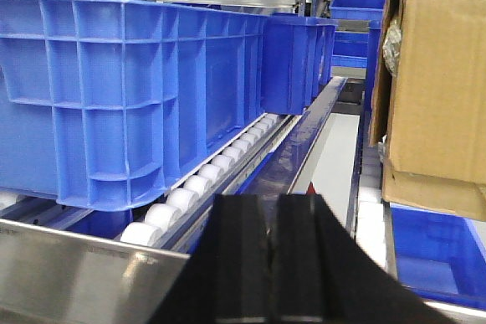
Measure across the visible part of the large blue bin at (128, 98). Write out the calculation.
Real size ~ 17.9 cm
Edge pixels: (125, 208), (132, 0)
Size in the image = sqrt((132 - 125)**2 + (208 - 0)**2) = 208 px
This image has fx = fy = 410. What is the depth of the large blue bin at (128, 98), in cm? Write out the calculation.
Distance = focal length * real size / size in the image = 410 * 17.9 / 208 = 35.3 cm
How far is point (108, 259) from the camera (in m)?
0.291
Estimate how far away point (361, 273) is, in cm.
7.8
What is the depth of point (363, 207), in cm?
43.3
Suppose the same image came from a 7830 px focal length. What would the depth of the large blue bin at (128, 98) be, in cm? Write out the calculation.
Distance = focal length * real size / size in the image = 7830 * 17.9 / 208 = 673.8 cm
